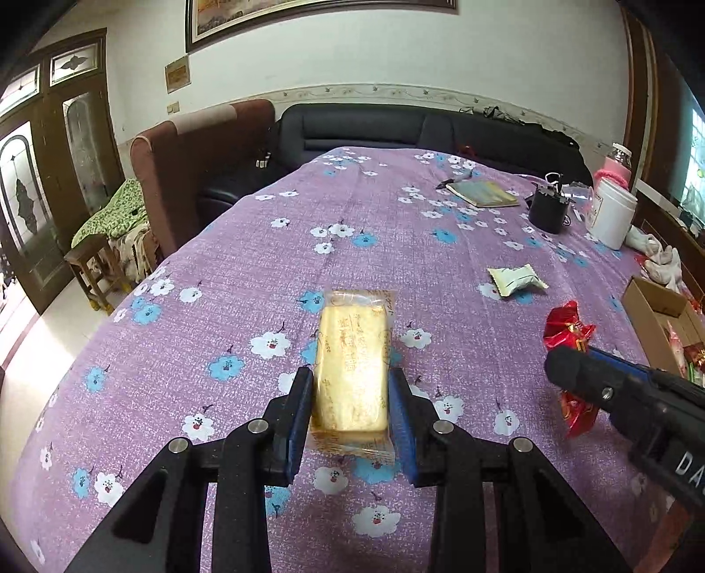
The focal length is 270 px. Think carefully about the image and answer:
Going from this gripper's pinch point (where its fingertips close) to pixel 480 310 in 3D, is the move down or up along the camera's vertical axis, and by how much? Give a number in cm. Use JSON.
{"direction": "up", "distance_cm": 3.0}

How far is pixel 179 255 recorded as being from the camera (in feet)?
0.794

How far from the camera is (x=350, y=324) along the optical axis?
13.4 cm

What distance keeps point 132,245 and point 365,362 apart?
161.0 centimetres

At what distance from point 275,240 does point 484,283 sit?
0.675ft

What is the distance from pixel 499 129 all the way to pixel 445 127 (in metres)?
0.297

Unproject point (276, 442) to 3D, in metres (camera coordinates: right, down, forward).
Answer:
(-0.022, 0.042, 0.073)

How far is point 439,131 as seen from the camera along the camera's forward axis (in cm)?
110.2

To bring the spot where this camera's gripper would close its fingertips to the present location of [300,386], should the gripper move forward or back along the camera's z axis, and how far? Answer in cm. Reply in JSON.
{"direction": "back", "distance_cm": 2.8}

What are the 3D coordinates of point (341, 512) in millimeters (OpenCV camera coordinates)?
(-3, 100, 102)

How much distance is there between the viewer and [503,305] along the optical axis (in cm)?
20.1

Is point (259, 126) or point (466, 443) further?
point (259, 126)

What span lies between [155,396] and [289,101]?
187.3 centimetres

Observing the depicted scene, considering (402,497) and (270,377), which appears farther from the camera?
(270,377)

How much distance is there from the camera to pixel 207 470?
6.2 cm

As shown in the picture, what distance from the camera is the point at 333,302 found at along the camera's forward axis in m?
0.149

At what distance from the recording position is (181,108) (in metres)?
1.478

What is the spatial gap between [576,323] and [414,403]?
3.65 inches

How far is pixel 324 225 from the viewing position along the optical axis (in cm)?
28.7

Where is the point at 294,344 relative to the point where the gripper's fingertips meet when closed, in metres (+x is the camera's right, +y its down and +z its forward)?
(-0.035, -0.008, 0.046)

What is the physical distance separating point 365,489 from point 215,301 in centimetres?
17.6

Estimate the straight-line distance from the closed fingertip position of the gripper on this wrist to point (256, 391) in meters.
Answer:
0.061

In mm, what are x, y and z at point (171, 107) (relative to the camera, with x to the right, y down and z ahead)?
(-1514, -1681, 1475)

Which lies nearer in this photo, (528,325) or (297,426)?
(297,426)

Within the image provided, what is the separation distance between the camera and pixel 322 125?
1244 mm

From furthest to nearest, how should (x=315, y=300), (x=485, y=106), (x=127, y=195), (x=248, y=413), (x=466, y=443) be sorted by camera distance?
(x=127, y=195) > (x=485, y=106) > (x=315, y=300) > (x=248, y=413) > (x=466, y=443)

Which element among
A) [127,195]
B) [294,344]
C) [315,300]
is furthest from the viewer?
[127,195]
